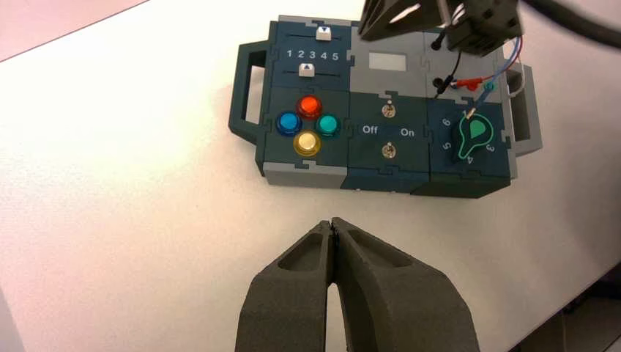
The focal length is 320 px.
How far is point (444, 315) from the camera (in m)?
0.070
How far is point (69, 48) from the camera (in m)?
0.497
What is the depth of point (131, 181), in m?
0.446
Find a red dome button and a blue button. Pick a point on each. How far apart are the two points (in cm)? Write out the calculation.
Red dome button: pixel (309, 109), depth ~ 38.1 cm
Blue button: pixel (290, 122), depth ~ 37.6 cm
Gap in the image plane ~ 2.8 cm
Depth gap = 38.1 - 37.6 = 0.5 cm
Straight-line distance = sqrt(gap in the image plane**2 + depth gap**2) = sqrt(2.8**2 + 0.5**2) = 2.8 cm
